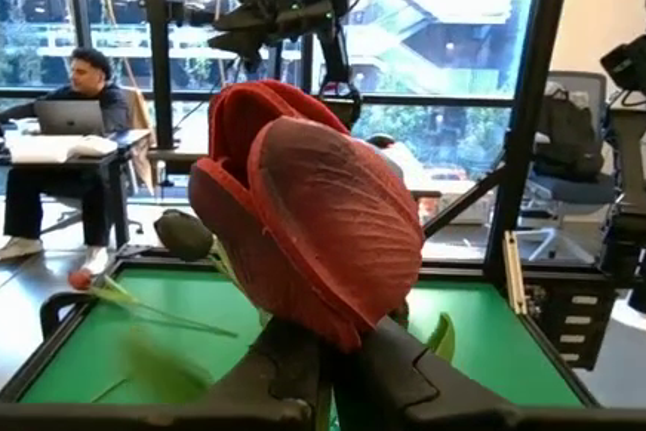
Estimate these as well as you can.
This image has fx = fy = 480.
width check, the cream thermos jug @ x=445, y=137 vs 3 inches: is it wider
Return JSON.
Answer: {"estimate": null}
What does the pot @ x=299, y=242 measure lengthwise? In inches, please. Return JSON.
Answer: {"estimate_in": null}
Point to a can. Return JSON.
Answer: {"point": null}
